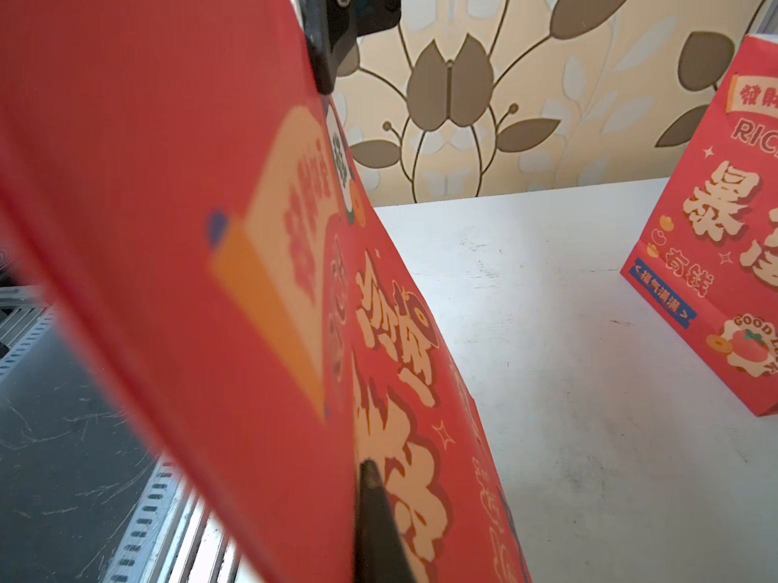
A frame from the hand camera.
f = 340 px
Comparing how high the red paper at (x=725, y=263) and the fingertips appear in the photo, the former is higher.
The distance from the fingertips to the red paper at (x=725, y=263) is 44.7 centimetres.
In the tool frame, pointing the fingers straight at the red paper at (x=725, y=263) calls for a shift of 36.8 centimetres to the right and 3.6 centimetres down.
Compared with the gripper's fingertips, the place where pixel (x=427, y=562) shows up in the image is lower.
